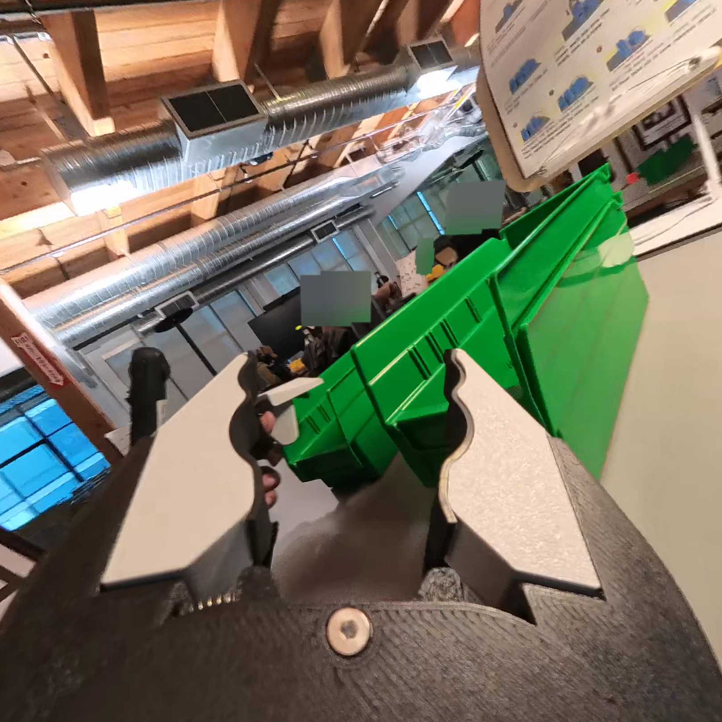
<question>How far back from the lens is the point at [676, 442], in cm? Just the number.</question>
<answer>18.8</answer>
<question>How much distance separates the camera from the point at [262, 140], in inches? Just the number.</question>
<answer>124.4</answer>
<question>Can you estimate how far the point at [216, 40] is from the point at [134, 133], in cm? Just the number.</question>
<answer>129.5</answer>
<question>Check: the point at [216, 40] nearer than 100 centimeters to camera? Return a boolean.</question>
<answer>false</answer>
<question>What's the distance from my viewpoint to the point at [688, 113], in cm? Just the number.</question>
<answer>48.9</answer>
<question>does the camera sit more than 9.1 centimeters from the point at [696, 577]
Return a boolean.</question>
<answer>true</answer>
